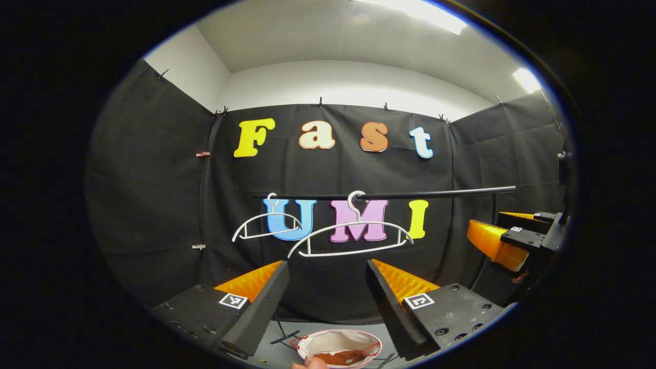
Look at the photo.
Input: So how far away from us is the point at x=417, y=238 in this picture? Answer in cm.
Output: 94.7 cm.
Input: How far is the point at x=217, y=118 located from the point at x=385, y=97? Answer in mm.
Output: 1487 mm.
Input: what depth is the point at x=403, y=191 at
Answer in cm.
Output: 102.8 cm.
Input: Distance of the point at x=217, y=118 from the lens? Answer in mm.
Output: 1047 mm.
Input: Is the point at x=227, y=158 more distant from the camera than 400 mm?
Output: Yes.
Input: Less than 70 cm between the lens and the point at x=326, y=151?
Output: No.
